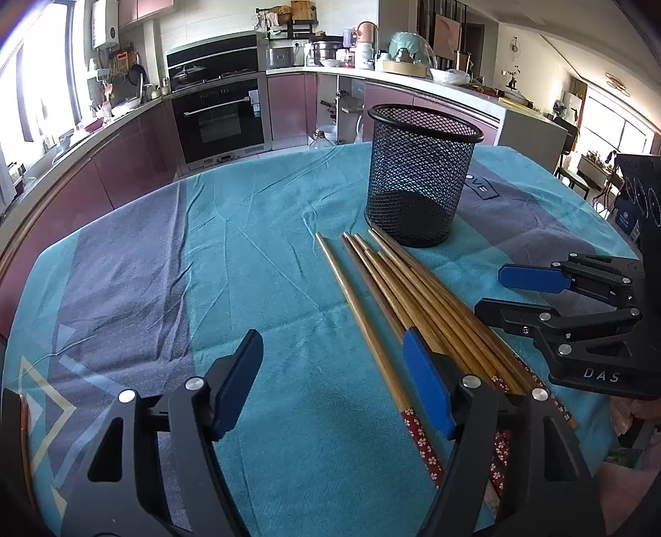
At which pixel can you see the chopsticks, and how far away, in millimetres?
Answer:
(396, 298), 136 mm
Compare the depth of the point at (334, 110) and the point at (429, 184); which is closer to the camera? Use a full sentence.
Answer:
Between the point at (334, 110) and the point at (429, 184), the one that comes first in depth is the point at (429, 184).
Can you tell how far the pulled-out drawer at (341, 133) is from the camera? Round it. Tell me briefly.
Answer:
I can't see the pulled-out drawer here.
